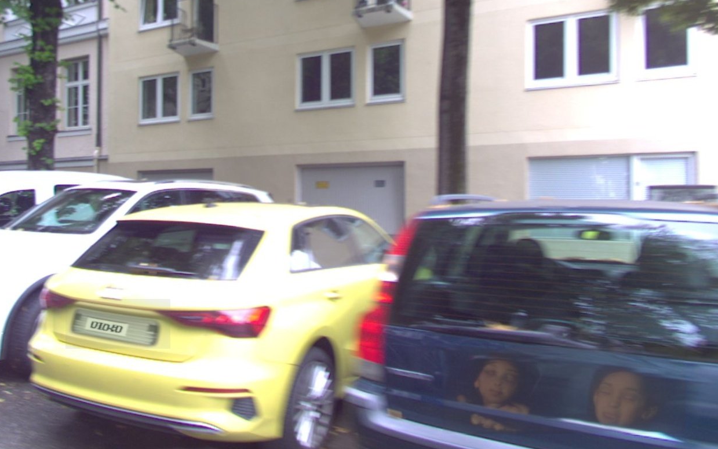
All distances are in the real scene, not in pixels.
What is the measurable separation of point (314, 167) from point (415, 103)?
294 centimetres

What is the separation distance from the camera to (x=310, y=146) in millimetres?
14429

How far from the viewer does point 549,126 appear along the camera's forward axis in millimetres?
12345

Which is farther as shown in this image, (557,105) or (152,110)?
(152,110)

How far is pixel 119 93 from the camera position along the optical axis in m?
16.9

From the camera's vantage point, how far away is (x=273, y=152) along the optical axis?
1483cm

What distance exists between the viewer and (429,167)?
13301 mm

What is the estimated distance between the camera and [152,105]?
1846 centimetres

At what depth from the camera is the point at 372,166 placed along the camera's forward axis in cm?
1396

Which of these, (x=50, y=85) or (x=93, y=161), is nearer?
(x=50, y=85)

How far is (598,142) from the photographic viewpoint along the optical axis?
12.0 m

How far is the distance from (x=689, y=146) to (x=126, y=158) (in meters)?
14.2

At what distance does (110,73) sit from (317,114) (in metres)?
7.45

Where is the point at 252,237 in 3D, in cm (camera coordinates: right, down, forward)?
(-60, 8, 322)

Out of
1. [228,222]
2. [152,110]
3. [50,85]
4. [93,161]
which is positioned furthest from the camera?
[152,110]

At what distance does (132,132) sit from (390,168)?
8.25 meters

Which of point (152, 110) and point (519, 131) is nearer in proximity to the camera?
point (519, 131)

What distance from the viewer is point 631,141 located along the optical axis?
1184 centimetres

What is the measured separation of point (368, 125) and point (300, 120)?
1.86 meters

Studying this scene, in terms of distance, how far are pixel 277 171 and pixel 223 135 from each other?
198cm

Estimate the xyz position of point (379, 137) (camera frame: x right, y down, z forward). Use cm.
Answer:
(45, -199, 1373)

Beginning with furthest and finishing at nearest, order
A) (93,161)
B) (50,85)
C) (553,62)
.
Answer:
(93,161), (553,62), (50,85)

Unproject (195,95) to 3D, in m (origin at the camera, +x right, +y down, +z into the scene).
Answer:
(-4.75, -3.64, 16.16)
